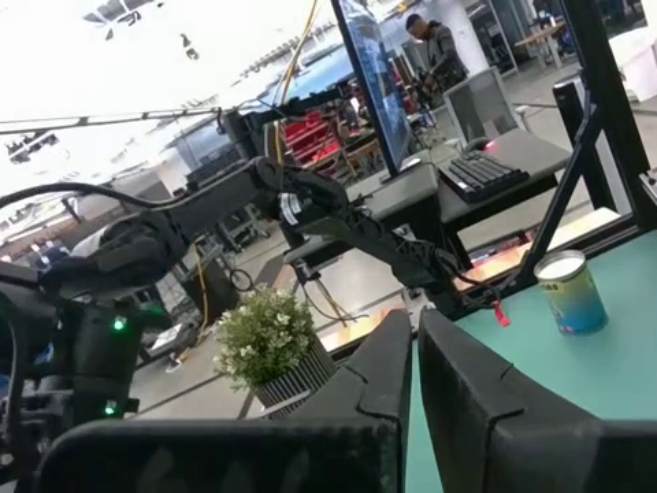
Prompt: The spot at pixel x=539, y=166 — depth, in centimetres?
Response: 106.8 centimetres

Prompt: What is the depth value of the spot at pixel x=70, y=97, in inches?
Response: 173.8 inches

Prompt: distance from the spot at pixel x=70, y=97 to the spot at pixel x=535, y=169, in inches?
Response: 181.6 inches

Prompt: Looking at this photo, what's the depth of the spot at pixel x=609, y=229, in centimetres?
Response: 73.5 centimetres

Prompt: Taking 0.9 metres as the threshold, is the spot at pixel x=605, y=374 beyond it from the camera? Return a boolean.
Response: false

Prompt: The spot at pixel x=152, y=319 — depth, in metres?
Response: 0.373 metres

